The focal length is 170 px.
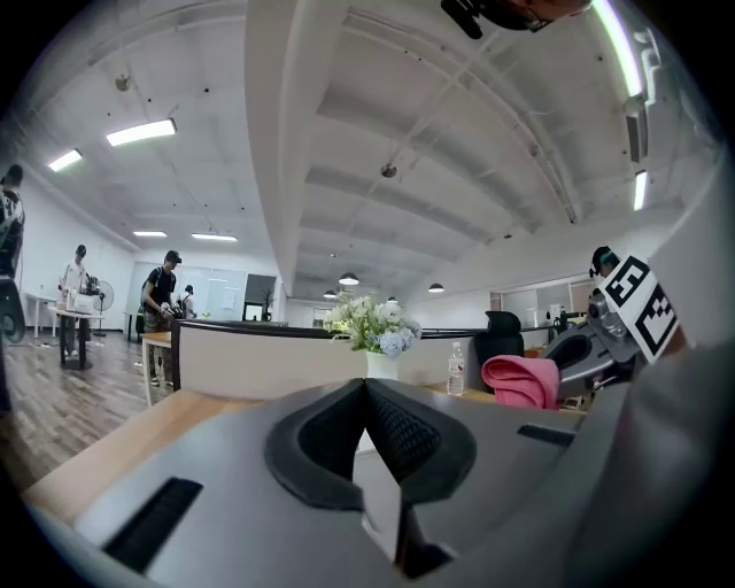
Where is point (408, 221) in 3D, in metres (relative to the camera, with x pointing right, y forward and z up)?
(1.107, 3.962, 1.829)

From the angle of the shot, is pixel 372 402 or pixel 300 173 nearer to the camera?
pixel 372 402

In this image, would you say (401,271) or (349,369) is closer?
(349,369)

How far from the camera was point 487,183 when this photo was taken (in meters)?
2.489

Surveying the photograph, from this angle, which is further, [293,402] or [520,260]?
[520,260]

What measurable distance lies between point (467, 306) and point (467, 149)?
463.0cm

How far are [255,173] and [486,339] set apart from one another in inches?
79.72

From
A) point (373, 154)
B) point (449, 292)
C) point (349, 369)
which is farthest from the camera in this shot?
point (449, 292)

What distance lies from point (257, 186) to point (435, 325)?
6275mm

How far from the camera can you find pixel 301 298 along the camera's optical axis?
6.089m

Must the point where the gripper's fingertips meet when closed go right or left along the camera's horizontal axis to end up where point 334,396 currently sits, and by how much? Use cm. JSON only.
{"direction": "left", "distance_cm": 2.2}

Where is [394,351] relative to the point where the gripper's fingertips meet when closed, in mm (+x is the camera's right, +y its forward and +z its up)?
(48, 187, -47)

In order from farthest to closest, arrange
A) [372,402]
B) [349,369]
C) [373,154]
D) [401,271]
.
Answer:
1. [401,271]
2. [373,154]
3. [349,369]
4. [372,402]

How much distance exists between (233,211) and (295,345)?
15.006ft

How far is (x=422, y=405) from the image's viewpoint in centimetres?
6.9

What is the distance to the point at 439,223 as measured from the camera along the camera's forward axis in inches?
154.20

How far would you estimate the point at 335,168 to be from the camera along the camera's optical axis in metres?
2.610

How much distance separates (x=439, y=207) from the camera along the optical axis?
11.377 ft

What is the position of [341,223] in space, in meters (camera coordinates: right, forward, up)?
(-0.529, 4.097, 1.803)

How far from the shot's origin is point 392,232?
445.6 centimetres

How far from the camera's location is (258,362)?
0.527 m

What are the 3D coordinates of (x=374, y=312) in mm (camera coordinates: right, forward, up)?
(24, 348, -35)

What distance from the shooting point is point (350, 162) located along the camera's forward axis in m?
2.484

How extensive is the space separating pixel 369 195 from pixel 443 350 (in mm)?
3329

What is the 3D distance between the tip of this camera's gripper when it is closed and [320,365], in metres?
0.557

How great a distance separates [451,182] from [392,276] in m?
4.277

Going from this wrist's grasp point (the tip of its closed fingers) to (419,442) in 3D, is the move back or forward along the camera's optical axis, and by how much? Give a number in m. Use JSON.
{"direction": "back", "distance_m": 0.053}
